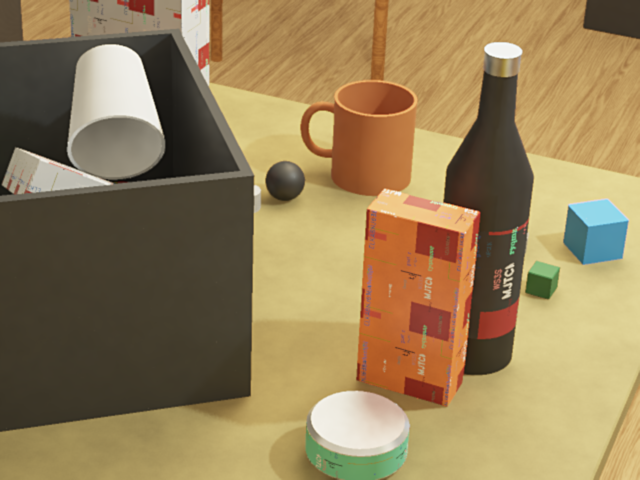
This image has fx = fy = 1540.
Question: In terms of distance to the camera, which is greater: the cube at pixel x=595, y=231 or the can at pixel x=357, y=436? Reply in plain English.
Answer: The cube is the more distant one.

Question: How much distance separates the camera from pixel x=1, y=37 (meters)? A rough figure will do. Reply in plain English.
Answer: 1.9 m.

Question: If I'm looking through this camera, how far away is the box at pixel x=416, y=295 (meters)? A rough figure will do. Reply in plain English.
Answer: About 1.3 m.

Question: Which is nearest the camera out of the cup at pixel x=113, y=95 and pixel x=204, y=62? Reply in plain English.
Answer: The cup at pixel x=113, y=95, by the look of it.

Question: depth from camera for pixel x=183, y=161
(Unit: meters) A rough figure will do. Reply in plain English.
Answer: It's roughly 1.5 m from the lens.

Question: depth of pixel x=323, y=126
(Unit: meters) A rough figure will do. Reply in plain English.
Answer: 1.8 m or so.

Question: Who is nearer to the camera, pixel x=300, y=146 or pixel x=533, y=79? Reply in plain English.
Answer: Should be pixel x=300, y=146.

